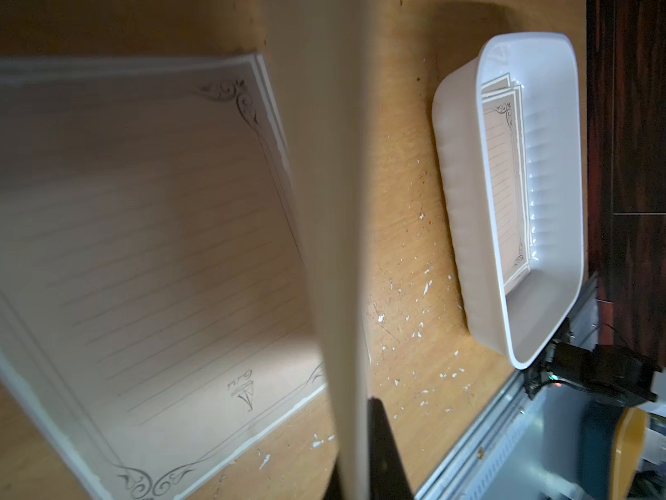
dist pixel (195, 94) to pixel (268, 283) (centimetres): 13
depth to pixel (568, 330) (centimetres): 55
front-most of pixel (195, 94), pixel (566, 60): pixel (195, 94)
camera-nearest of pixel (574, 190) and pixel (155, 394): pixel (155, 394)
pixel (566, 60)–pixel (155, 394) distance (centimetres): 52
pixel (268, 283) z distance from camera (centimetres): 23
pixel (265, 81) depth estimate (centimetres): 21
